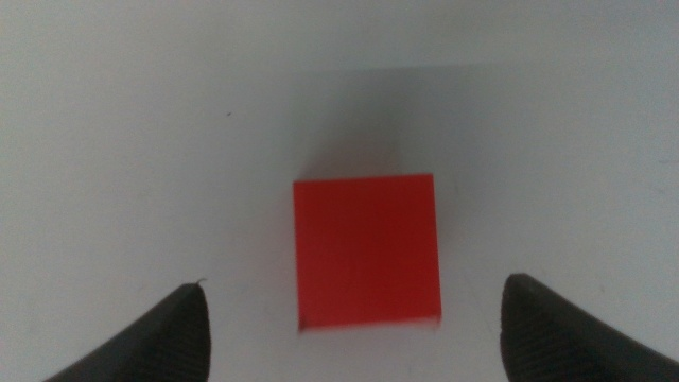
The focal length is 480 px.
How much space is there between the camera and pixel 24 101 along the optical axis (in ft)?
0.666

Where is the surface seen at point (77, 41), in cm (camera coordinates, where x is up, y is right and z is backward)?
(6.4, -11.1, -20.6)

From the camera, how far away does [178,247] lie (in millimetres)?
209

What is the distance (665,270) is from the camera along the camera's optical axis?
0.753 ft

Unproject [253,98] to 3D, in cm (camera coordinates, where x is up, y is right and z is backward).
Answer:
(4.1, -3.8, -21.4)

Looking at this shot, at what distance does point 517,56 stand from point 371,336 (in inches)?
5.83

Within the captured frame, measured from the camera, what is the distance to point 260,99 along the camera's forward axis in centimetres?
21.5

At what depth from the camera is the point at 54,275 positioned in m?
0.203

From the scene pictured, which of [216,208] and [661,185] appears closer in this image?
[216,208]

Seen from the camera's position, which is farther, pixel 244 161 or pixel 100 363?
pixel 244 161

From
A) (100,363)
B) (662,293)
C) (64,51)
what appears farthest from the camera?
(662,293)

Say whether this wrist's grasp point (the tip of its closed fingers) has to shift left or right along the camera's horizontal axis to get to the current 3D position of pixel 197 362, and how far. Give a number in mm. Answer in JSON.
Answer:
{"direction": "left", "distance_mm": 36}

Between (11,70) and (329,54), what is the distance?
0.135 meters

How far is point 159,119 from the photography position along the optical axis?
209 mm

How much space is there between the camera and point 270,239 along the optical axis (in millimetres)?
213

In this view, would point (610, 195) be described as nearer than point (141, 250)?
No

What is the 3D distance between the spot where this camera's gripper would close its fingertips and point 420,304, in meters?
0.054

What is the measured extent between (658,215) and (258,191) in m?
0.190

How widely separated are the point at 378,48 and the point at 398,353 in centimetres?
14.1

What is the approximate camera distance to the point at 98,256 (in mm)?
205

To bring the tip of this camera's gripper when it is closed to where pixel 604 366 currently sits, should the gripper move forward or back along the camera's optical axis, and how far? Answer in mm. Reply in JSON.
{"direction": "back", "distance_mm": 42}

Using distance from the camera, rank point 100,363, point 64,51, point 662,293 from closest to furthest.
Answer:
point 100,363, point 64,51, point 662,293

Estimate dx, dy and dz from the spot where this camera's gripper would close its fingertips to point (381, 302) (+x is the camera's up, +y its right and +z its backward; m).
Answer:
(-0.007, 0.010, -0.044)

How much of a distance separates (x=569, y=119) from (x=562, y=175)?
0.027 metres

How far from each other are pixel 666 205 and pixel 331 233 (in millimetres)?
174

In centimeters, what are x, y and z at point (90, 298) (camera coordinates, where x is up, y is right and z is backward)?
(-4.5, -10.5, -20.4)

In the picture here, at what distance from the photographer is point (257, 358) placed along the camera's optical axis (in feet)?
0.692
